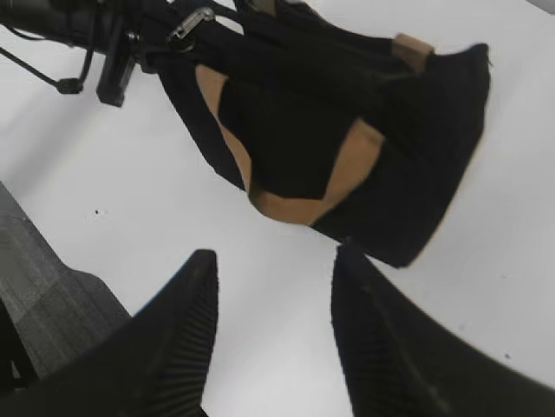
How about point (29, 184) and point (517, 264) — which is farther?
point (29, 184)

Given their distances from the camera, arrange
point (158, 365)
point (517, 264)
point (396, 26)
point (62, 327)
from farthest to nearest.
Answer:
point (62, 327) → point (396, 26) → point (517, 264) → point (158, 365)

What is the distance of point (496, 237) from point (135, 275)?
391 millimetres

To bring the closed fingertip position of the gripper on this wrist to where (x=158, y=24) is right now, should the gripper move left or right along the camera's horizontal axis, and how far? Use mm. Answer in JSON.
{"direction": "left", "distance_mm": 106}

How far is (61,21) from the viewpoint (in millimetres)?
372

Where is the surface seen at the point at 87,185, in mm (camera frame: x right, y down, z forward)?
(-248, -10, 553)

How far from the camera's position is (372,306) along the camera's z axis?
86 mm

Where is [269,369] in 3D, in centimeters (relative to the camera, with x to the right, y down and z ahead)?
(-1.0, 17.8, 43.1)

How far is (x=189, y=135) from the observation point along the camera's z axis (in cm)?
53.8

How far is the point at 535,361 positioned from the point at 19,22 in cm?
54.0

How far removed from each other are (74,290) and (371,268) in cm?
152.5

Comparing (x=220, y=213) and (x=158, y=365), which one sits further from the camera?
(x=220, y=213)

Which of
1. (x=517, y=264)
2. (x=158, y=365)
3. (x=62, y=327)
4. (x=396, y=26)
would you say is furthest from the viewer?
(x=62, y=327)

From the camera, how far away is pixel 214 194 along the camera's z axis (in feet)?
1.65

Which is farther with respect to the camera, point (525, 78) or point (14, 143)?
point (14, 143)

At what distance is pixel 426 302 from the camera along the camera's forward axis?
0.41m

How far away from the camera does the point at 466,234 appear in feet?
1.39

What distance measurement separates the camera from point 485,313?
400 millimetres

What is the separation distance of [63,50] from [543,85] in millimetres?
627

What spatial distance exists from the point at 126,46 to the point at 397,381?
38.8cm

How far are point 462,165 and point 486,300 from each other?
13.2cm

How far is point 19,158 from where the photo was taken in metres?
0.59

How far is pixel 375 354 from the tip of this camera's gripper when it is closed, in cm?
4.6

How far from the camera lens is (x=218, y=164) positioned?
479 mm

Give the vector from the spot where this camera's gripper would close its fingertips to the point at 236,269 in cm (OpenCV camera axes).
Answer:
(-4.7, 5.9, 34.9)

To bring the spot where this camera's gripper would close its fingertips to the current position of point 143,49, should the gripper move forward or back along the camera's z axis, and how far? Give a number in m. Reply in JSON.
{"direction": "forward", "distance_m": 0.260}

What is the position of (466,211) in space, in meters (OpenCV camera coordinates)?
(0.188, 0.019, 0.431)
